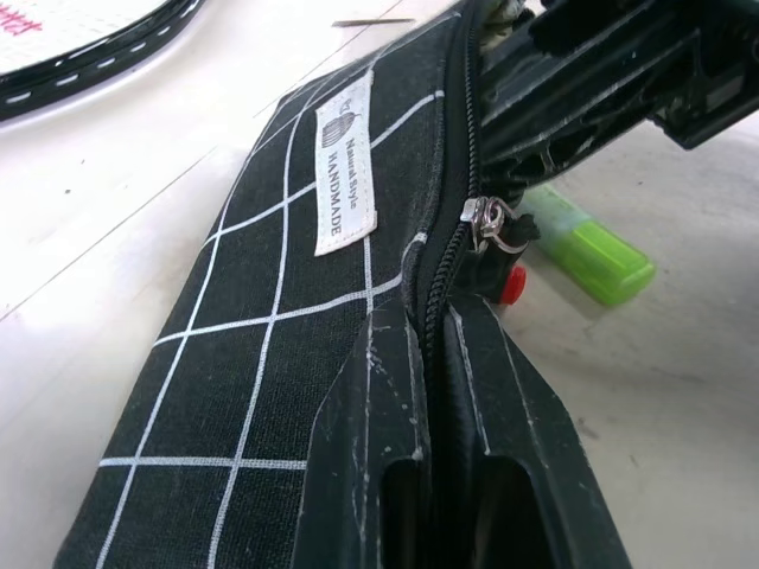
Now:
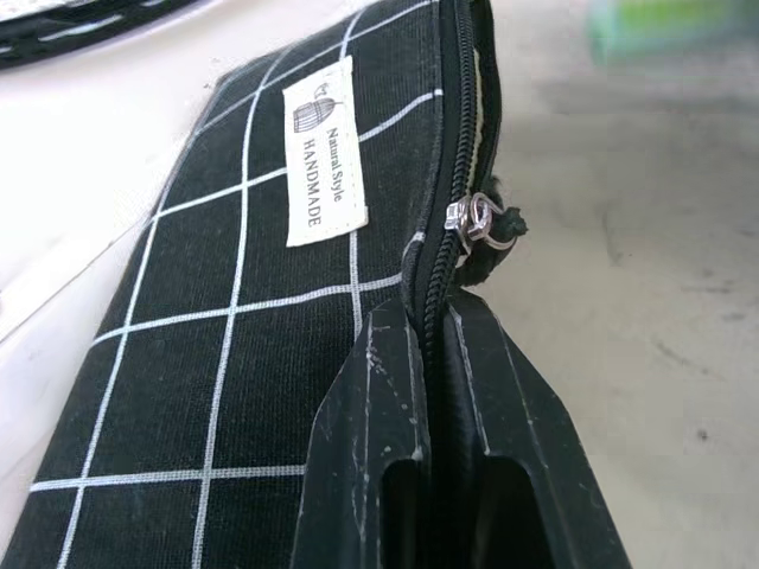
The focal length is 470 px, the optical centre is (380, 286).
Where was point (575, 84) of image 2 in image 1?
hidden
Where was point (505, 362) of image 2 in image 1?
on the gripper
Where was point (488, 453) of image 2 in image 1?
on the gripper
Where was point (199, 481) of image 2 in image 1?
moved
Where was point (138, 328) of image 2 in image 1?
moved
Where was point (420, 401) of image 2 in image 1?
on the gripper
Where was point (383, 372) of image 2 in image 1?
on the gripper
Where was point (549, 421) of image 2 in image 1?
on the gripper
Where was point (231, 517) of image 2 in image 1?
on the gripper
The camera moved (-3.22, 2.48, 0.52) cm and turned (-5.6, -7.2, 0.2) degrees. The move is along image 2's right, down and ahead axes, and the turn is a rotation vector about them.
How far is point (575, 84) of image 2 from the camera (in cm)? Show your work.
In image 1: hidden, so can't triangulate
Estimated depth ≈ 20.4 cm
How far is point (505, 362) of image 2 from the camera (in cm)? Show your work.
In image 1: it moves with the camera, so can't triangulate
Estimated depth ≈ 6.8 cm
